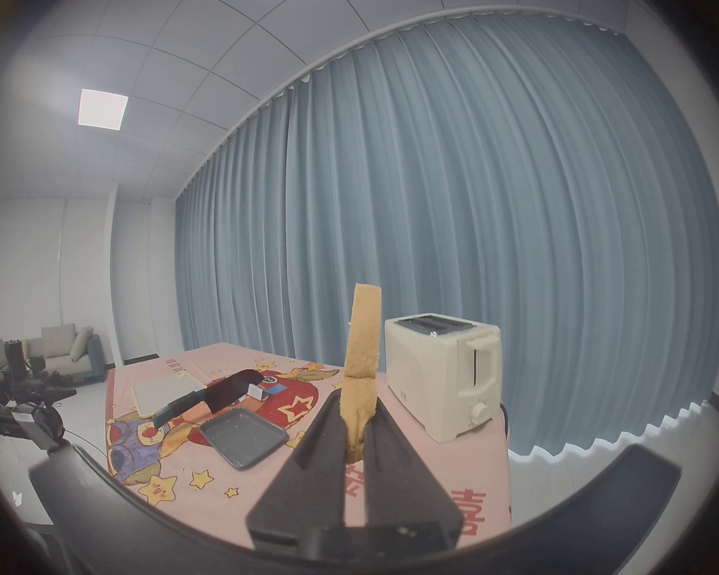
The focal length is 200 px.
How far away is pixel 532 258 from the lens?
710mm

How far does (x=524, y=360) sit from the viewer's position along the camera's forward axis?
0.76 m

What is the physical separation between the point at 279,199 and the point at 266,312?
0.85m

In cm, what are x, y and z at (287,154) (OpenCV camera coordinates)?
(-52.9, -97.9, 128.7)

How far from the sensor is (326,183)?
119.8cm

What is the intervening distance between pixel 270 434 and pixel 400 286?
831mm

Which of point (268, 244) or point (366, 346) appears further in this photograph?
point (268, 244)

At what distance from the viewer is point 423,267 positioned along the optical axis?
0.93m

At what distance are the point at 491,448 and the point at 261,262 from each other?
1648mm

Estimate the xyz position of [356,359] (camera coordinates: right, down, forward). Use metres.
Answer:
(-0.001, 0.028, 0.077)

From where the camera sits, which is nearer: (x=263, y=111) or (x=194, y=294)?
(x=263, y=111)

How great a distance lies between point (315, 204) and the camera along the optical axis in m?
1.20

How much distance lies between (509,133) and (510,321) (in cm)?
88.6

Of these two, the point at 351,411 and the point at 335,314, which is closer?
the point at 351,411

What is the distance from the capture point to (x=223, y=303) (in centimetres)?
184.5

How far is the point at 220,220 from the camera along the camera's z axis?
5.960 feet

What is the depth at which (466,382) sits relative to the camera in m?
0.25
